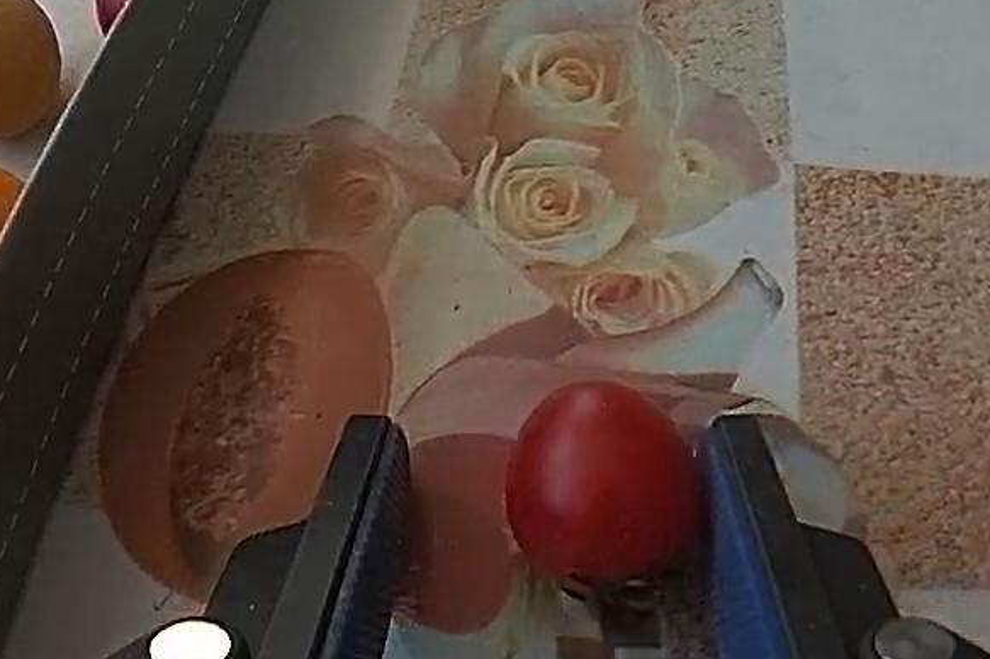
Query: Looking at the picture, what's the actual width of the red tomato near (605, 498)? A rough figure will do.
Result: 2 cm
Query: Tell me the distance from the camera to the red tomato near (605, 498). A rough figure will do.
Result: 11 cm
